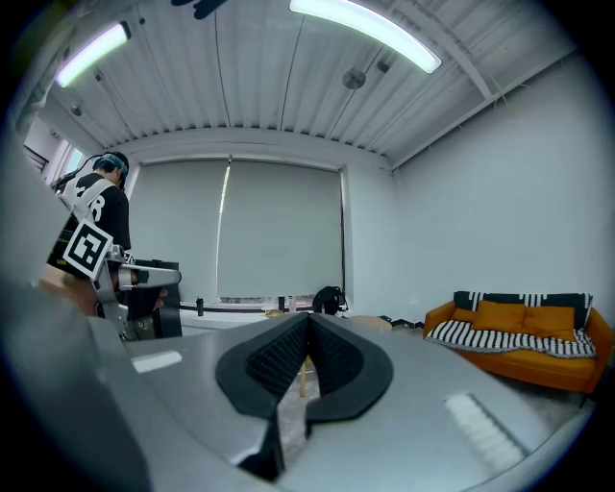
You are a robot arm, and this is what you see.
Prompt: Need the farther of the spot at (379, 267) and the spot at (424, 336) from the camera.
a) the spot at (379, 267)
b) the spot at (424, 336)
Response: a

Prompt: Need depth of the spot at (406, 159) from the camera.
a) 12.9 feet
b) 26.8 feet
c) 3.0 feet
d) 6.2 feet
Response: d

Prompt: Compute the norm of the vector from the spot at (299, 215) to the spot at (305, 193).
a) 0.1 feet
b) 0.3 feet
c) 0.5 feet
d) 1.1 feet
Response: d

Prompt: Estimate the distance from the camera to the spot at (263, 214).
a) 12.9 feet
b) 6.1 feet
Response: b

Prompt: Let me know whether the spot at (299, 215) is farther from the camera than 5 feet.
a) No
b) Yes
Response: b

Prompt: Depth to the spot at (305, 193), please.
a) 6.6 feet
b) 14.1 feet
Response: a

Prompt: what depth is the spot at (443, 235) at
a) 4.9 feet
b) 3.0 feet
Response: a

